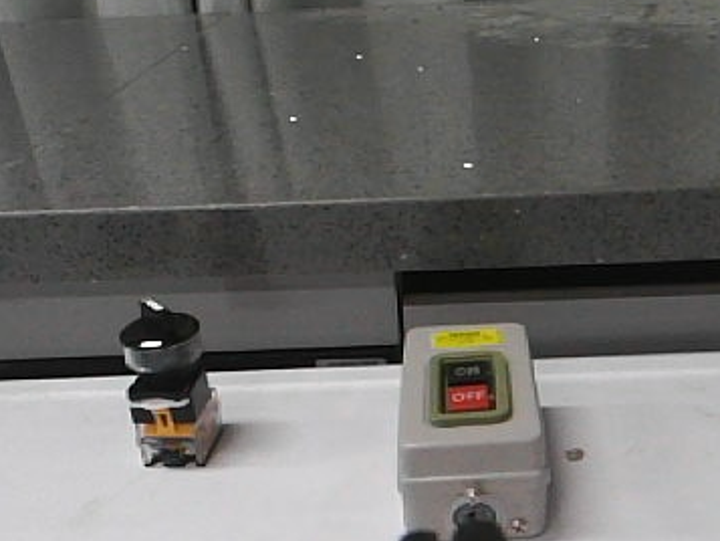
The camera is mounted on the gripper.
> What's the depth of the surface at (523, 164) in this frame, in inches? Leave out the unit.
20.7
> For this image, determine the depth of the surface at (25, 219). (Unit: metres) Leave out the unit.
0.514
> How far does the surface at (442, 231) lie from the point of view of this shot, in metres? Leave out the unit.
0.494
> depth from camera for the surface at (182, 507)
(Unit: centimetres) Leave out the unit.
43.7
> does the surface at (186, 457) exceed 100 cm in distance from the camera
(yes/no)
no
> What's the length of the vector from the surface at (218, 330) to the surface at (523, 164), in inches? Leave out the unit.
7.4
